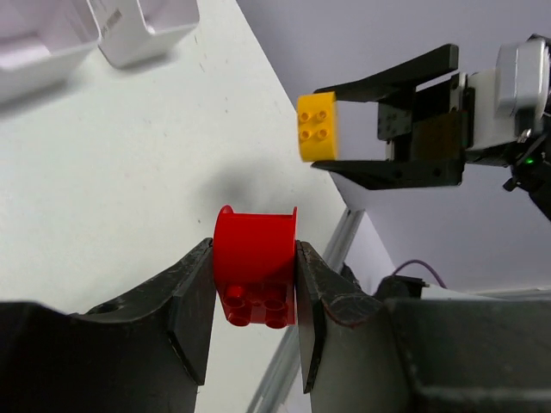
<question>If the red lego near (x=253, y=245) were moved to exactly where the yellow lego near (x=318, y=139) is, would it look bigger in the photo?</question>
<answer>no</answer>
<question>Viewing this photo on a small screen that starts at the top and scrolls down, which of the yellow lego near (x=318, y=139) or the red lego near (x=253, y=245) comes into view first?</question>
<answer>the yellow lego</answer>
